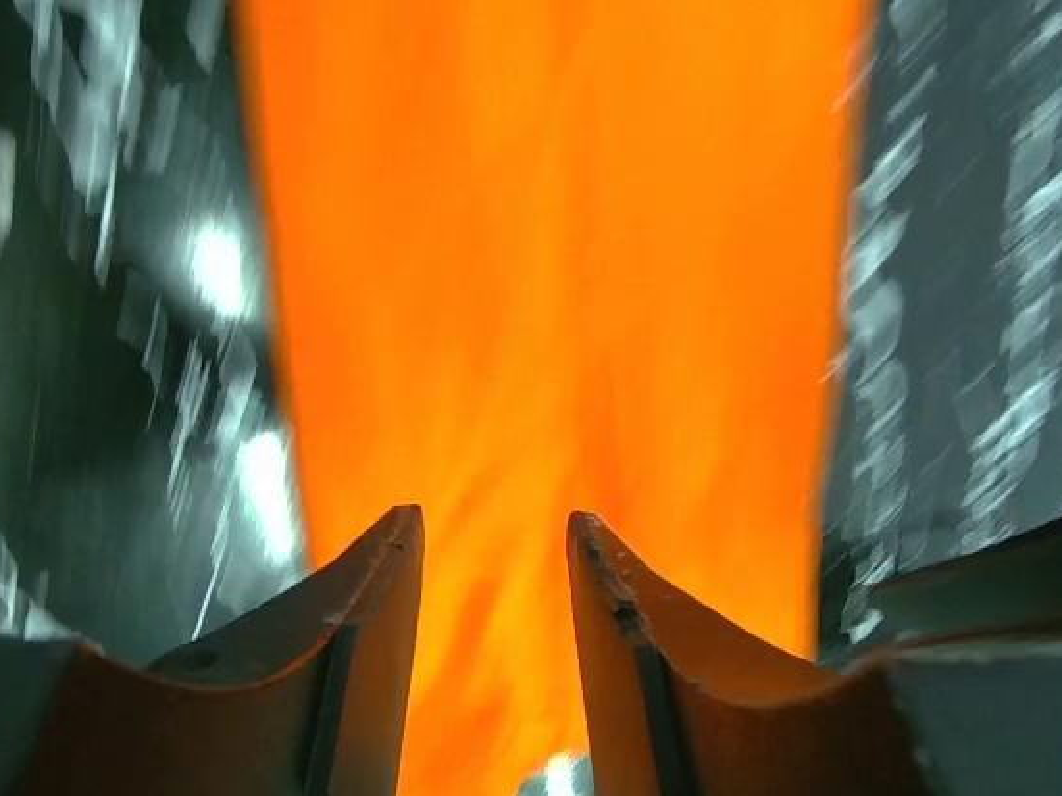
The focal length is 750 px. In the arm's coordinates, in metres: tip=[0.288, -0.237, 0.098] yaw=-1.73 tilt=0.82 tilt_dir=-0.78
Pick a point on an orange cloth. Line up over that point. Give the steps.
Orange cloth: pixel (555, 187)
Going straight down, the gripper lands at: (351, 447)
Gap right in the image ≈ 0.063 m
Gap up in the image ≈ 0.074 m
Image right, in the arm's axes = (cos(yaw), sin(yaw)) = (cos(-1.73), sin(-1.73)) = (-0.159, -0.987)
Image up, in the arm's axes = (-sin(yaw), cos(yaw)) = (0.987, -0.159)
Move = gap right × image right + gap up × image up = 0.063 × (-0.159, -0.987) + 0.074 × (0.987, -0.159) = (0.063, -0.074) m
New position = tip + move = (0.288, -0.237) + (0.063, -0.074) = (0.351, -0.311) m
Length of the move = √(0.063² + (-0.074)²) = 0.097 m
Lined up already (within 0.02 m)? 0.097 ≥ 0.02, so no
